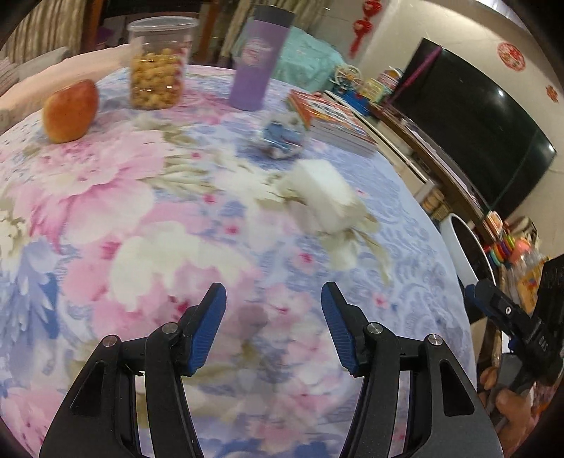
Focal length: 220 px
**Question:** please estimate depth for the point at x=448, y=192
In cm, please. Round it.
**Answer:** 101 cm

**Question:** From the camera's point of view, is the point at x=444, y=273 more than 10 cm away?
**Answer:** Yes

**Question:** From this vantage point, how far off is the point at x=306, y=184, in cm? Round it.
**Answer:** 21 cm

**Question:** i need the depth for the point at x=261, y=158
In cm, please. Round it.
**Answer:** 25 cm

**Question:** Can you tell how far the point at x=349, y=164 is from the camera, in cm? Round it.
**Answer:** 33 cm

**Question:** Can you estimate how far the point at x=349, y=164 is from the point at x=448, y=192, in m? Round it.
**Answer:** 1.21 m

